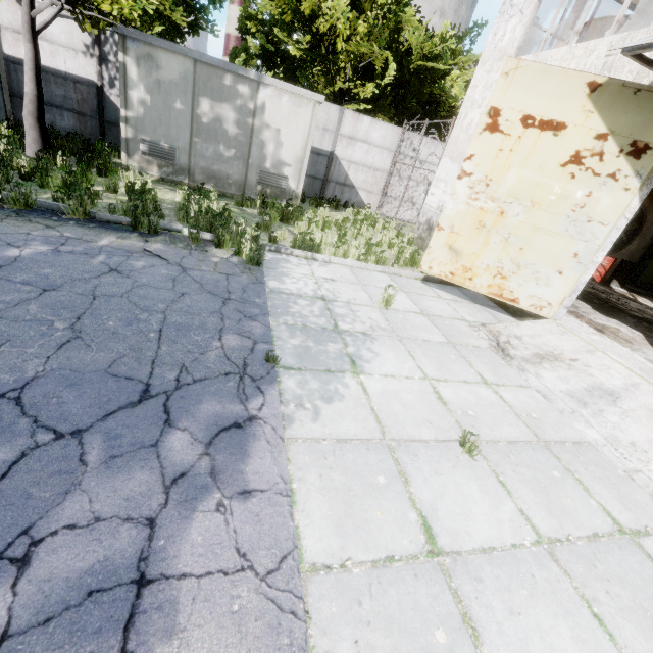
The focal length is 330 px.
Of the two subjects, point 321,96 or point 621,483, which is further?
point 321,96

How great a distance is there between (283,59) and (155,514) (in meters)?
17.9

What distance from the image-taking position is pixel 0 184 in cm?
573

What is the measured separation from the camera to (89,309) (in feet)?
12.0

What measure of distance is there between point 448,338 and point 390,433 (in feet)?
9.43

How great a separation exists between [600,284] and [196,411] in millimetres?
15723

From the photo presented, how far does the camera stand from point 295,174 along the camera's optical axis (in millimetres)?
10891

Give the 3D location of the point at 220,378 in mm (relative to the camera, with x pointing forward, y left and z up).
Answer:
(3260, 1054, -514)

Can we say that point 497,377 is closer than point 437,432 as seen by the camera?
No

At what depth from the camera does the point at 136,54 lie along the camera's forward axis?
859cm

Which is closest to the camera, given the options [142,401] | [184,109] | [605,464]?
[142,401]

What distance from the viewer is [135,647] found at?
5.05 feet

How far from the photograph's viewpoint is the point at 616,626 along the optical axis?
7.19ft

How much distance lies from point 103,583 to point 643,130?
8364 millimetres

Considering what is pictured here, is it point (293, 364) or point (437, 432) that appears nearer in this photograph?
point (437, 432)

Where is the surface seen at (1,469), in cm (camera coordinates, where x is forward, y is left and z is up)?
(204, 203, -89)

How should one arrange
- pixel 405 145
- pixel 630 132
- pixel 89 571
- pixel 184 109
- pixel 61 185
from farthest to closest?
1. pixel 405 145
2. pixel 184 109
3. pixel 61 185
4. pixel 630 132
5. pixel 89 571

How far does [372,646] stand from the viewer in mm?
1771

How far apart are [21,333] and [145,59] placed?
9291 mm

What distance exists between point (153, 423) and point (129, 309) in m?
1.85

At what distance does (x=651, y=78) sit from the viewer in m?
5.47

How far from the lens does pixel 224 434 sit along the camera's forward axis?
2699mm

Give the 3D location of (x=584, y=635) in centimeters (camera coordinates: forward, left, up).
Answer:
(210, -165, -198)
